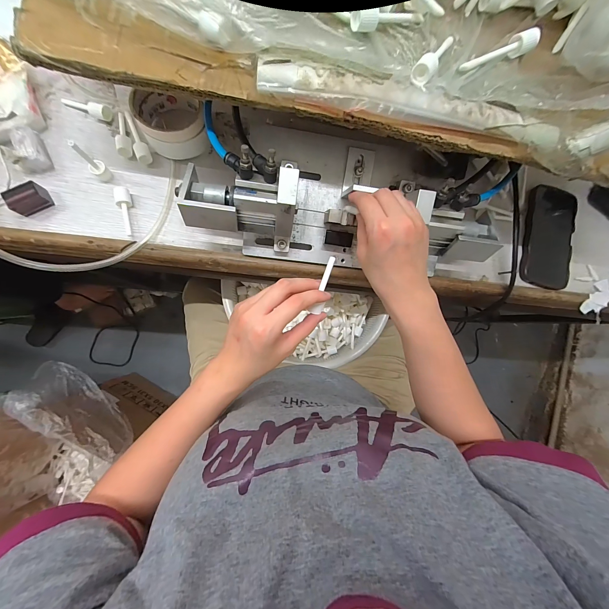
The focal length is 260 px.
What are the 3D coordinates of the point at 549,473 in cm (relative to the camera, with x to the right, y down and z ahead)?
(20.7, 14.3, 22.1)

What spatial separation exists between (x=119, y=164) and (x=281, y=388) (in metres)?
0.378

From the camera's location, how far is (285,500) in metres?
0.182

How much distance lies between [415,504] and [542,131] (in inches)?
14.06

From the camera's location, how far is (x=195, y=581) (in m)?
0.139

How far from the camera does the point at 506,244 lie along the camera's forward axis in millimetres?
398

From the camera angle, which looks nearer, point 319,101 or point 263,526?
point 263,526

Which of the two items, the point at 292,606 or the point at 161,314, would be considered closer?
the point at 292,606

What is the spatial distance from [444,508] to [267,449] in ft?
0.417

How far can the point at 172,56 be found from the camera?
23.8cm

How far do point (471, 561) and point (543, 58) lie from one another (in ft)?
1.527

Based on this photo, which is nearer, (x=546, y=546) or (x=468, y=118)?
(x=546, y=546)

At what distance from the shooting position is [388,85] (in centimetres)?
24.3

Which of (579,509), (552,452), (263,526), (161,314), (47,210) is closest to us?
(263,526)

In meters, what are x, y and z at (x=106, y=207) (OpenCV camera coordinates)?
(-0.269, -0.132, 0.354)

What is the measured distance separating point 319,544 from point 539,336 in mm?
1654

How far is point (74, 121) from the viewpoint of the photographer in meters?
0.358

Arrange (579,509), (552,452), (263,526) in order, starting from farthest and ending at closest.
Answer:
(552,452), (579,509), (263,526)

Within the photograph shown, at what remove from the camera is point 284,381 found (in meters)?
0.364

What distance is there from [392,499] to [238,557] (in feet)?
0.328

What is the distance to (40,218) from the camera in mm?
345

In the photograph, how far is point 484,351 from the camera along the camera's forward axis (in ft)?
4.306

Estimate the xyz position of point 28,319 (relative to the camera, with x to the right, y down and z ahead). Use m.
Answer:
(-1.000, 0.053, 0.946)
